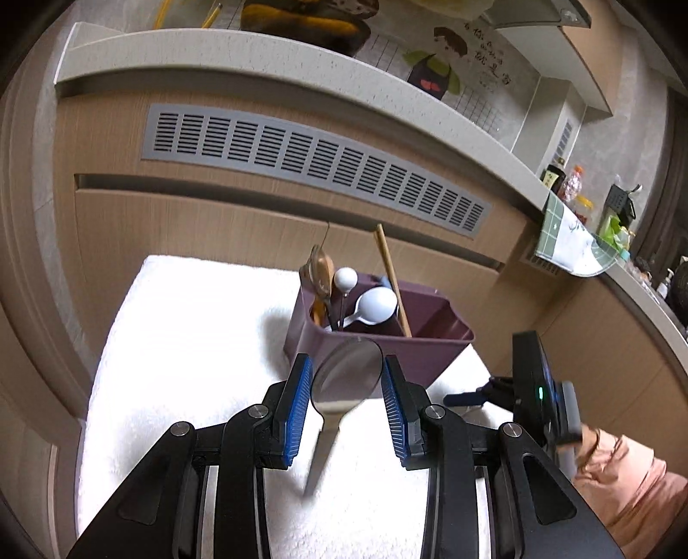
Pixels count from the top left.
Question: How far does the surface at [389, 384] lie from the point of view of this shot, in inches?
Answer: around 3.9 in

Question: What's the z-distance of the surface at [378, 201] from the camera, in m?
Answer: around 0.386 m

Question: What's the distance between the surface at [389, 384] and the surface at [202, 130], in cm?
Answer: around 35.3 cm

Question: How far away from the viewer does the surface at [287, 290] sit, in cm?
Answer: around 38.5 cm

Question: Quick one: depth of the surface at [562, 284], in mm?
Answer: around 694 mm

